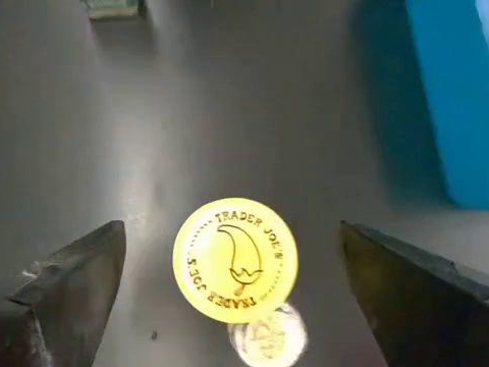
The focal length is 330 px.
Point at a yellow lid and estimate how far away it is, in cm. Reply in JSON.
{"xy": [235, 256], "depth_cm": 12.6}
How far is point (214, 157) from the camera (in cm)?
24.2
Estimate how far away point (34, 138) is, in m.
0.243
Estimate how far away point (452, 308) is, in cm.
6.4
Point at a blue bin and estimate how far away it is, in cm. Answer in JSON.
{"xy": [473, 35], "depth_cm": 19.9}
